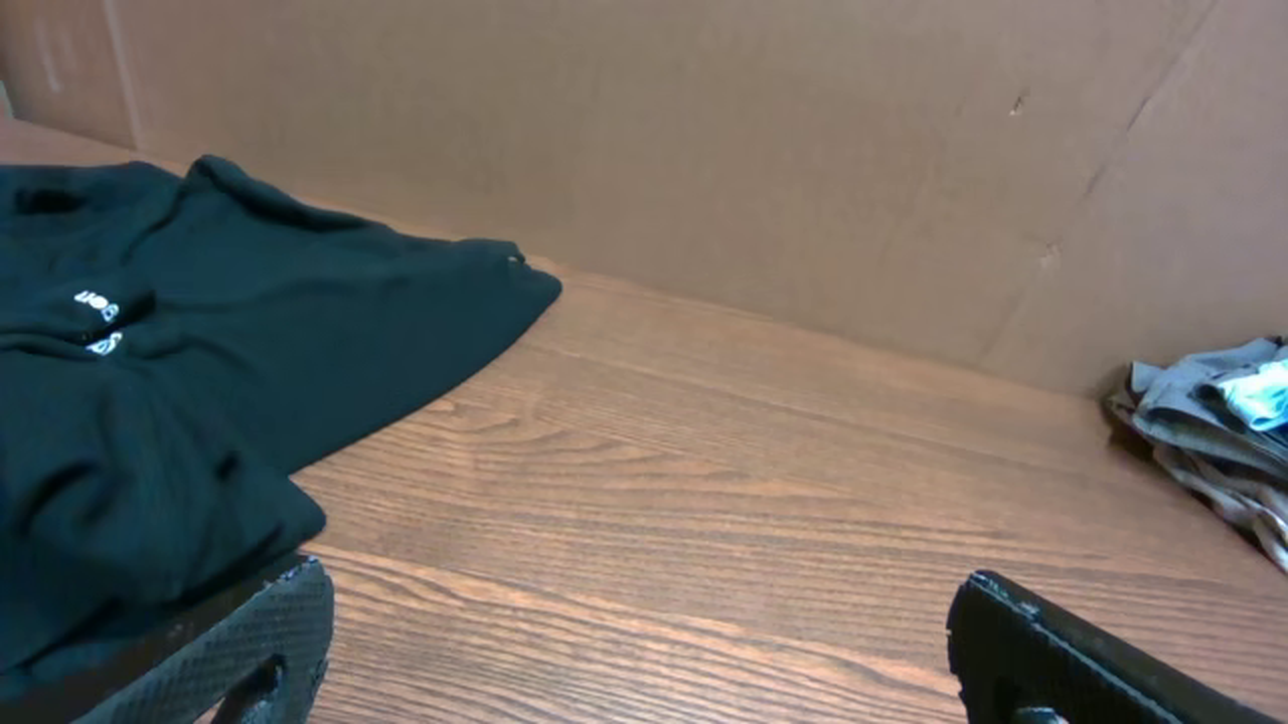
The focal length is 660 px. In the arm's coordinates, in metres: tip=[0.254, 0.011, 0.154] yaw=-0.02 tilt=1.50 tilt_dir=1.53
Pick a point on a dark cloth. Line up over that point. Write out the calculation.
Dark cloth: at (234, 324)
Spot straight below the gripper: below the picture
Gap right in the picture ≈ -0.201 m
Gap up in the picture ≈ 0.262 m
Picture right, in the arm's axes = (cos(yaw), sin(yaw)) = (cos(-0.02), sin(-0.02)) = (1.000, -0.020)
Picture up, in the arm's axes = (-sin(yaw), cos(yaw)) = (0.020, 1.000)
Move = gap right · picture right + gap up · picture up = -0.201 · (1.000, -0.020) + 0.262 · (0.020, 1.000) = (-0.196, 0.266) m
Goal = tip + move = (0.254, 0.011) + (-0.196, 0.266) = (0.058, 0.277) m
Distance to move = √((-0.196)² + 0.266²) = 0.330 m
Lined up already (within 0.02 m)? 0.330 ≥ 0.02, so no
